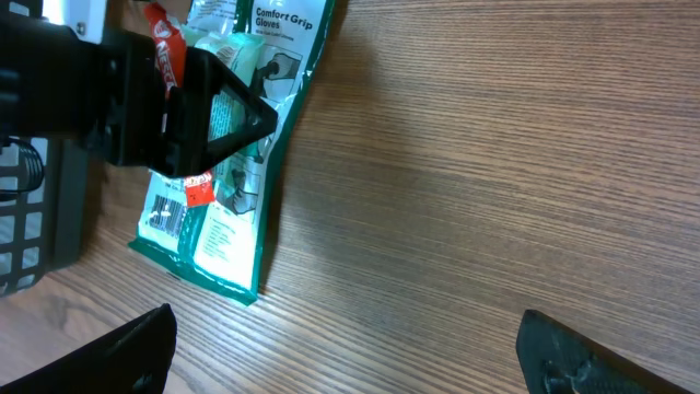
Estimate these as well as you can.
1. Please report the offset of the red packet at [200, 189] from the fingertips as a signed x, y, z triple in cm along the camera axes x right, y down, z forward.
(-10.8, -4.0, 16.7)
2. how far is the package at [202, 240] from the camera along each axis (x right, y down, z forward)? give three numbers in cm.
(-12.3, 3.8, 30.3)
